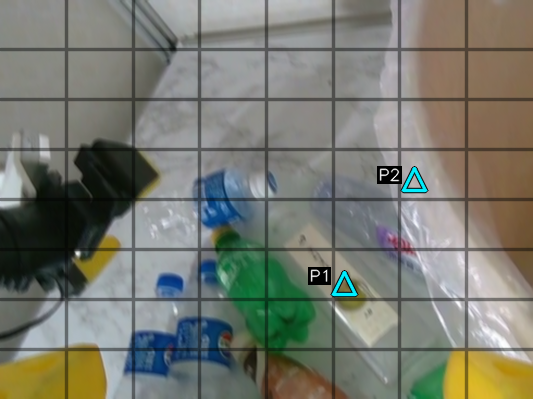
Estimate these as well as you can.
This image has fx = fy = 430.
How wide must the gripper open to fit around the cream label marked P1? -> 0.032 metres
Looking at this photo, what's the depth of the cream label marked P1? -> 0.361 metres
